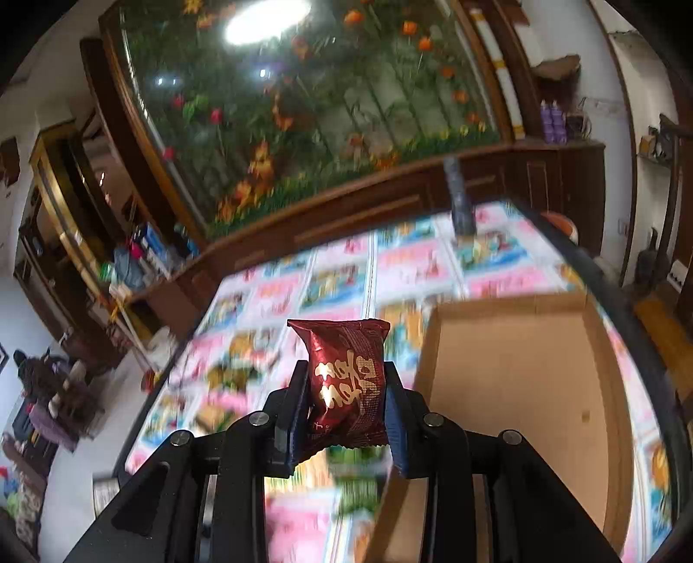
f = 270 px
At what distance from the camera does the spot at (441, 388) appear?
25.3 centimeters.
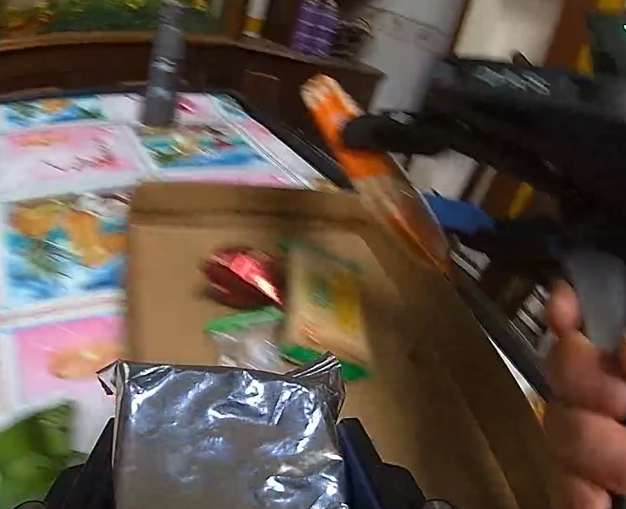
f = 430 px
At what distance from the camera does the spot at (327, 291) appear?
25.7 centimeters.
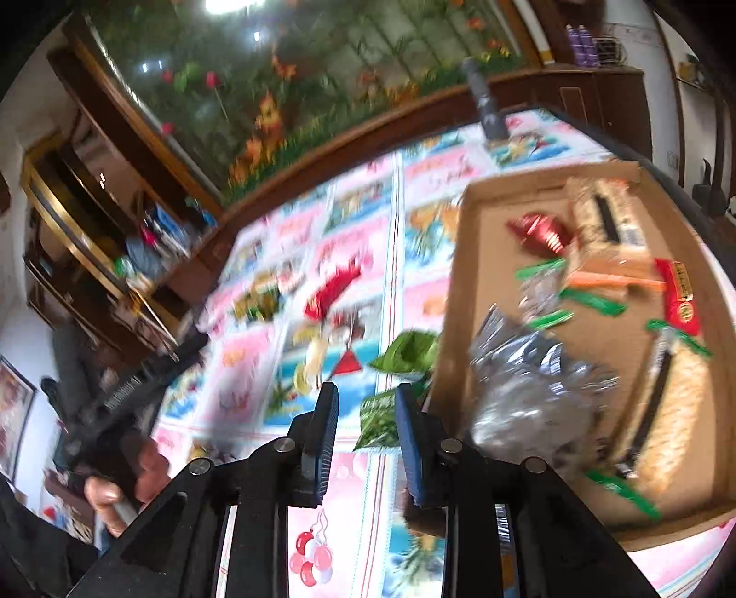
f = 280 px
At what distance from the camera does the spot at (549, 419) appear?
9.7 centimeters.
